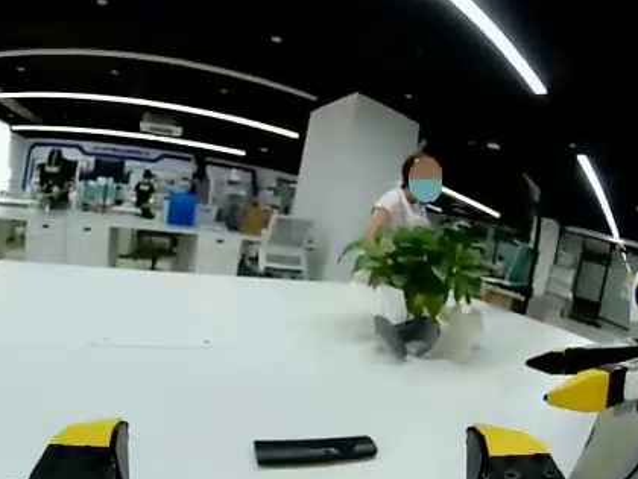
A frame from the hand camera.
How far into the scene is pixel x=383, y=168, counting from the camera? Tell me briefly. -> The camera sees pixel x=383, y=168 at a depth of 9.1 ft.
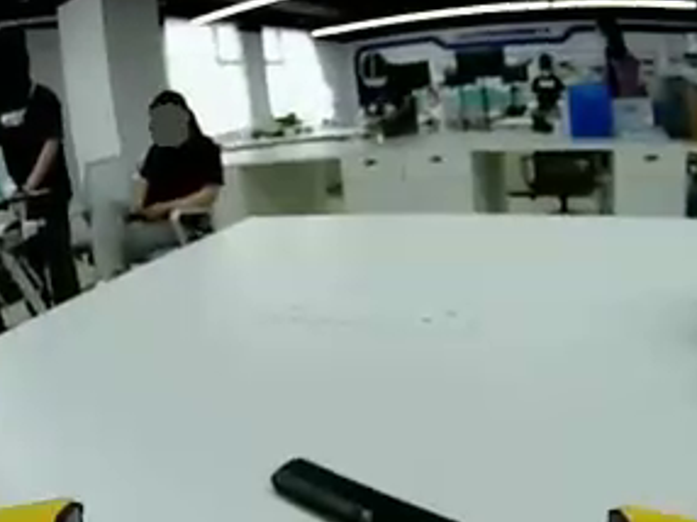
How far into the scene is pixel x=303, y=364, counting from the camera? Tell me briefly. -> The camera sees pixel x=303, y=364 at a depth of 1.9 ft.
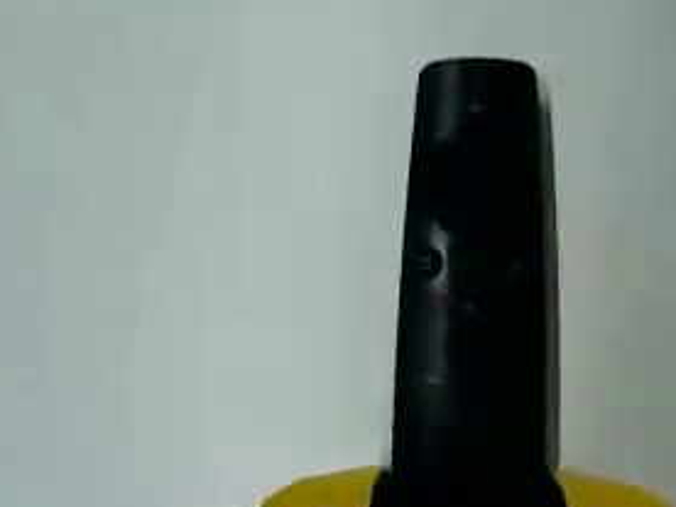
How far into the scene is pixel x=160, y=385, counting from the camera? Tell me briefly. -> The camera sees pixel x=160, y=385 at a depth of 0.5 ft.
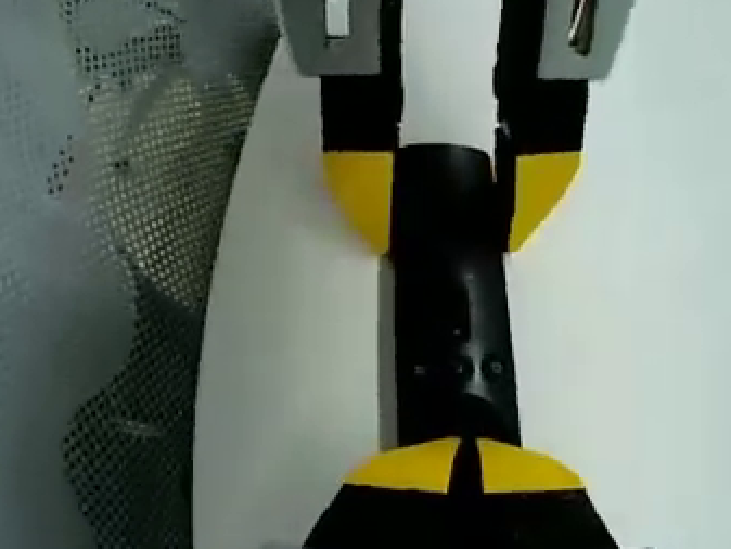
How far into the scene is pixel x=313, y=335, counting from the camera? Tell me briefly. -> The camera sees pixel x=313, y=335 at a depth of 0.5 ft.
